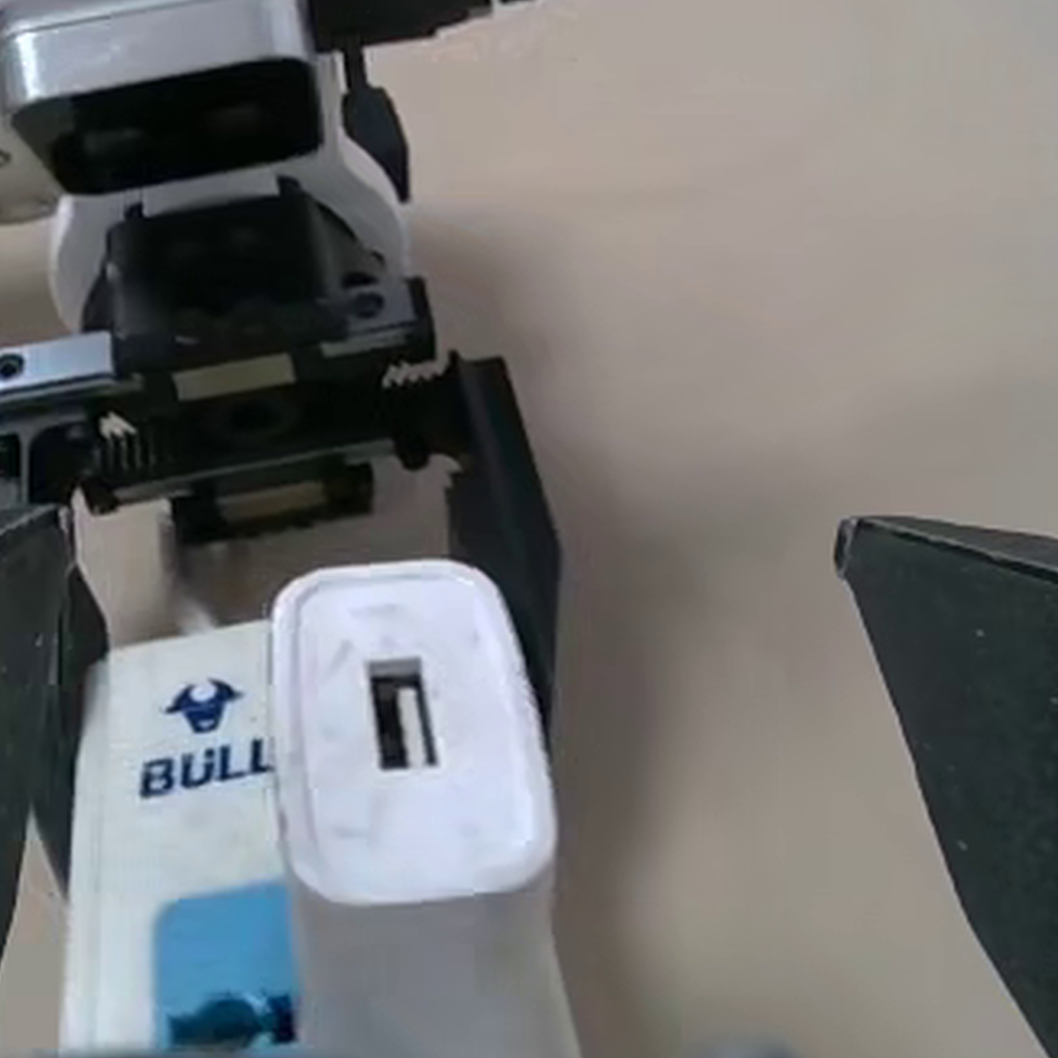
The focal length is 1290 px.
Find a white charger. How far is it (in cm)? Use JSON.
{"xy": [417, 812], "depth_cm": 12.0}
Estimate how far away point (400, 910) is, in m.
0.111
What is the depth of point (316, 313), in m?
0.201
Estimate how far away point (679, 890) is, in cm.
18.8
